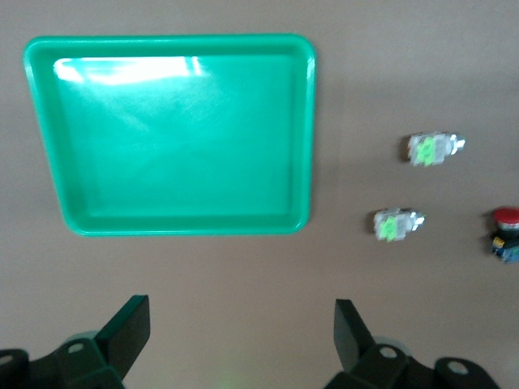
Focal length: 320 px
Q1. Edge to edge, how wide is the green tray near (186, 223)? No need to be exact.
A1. I'd estimate 34 centimetres.

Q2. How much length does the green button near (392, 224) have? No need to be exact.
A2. That's around 7 centimetres.

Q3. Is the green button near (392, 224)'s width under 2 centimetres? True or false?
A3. False.

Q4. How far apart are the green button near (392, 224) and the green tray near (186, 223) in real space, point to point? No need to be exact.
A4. About 29 centimetres apart.

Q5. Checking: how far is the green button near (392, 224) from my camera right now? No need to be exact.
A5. It's about 44 centimetres away.

